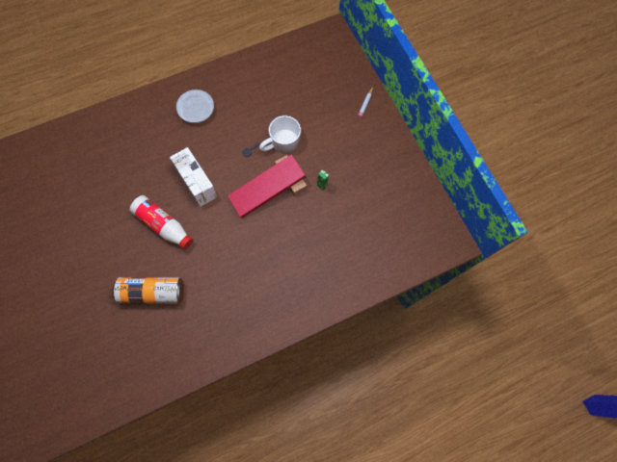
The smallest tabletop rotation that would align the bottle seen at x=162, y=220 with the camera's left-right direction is 38 deg.
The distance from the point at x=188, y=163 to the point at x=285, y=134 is 243 mm.
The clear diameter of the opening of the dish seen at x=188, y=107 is 83 mm.
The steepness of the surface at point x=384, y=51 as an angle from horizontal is 90 deg.
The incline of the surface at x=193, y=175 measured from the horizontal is 0 deg.
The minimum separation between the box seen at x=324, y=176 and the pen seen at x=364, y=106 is 192 mm.
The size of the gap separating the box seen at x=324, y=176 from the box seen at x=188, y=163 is 227 mm.
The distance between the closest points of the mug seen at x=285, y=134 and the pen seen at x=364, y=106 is 154 mm.
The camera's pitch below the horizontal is 73 deg.
